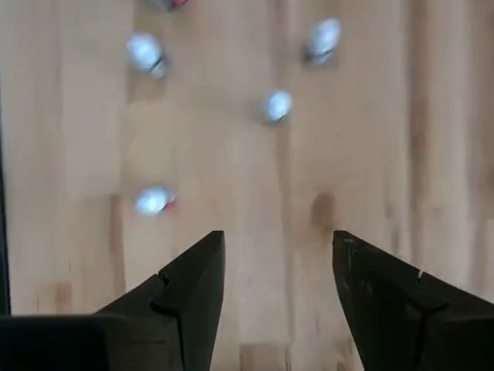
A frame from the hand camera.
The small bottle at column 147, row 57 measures 0.021 meters across.
